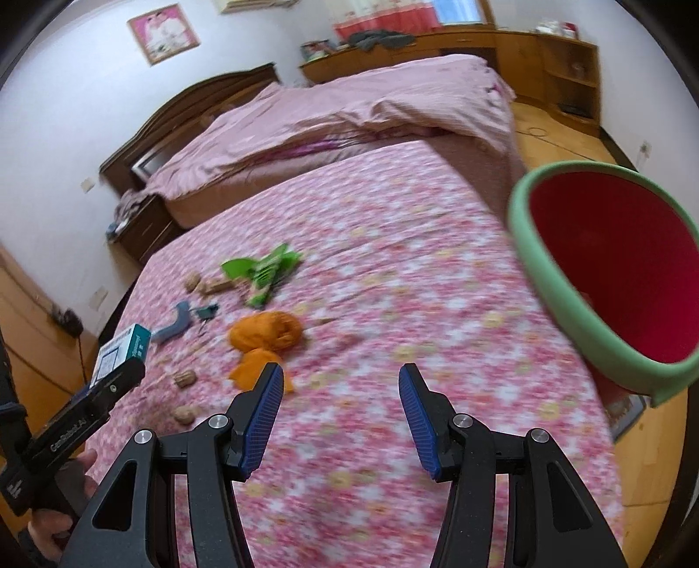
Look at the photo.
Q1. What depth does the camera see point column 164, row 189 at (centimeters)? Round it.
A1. Estimated at 135 cm.

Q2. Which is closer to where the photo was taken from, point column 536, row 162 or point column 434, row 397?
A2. Going with point column 434, row 397.

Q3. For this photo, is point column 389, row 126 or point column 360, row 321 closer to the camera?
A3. Point column 360, row 321 is in front.

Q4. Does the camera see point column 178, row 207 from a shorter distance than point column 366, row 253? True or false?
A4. False

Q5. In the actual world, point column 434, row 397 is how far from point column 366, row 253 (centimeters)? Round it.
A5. That's roughly 16 cm.

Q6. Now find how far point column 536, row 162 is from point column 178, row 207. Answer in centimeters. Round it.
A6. Close to 211 cm.

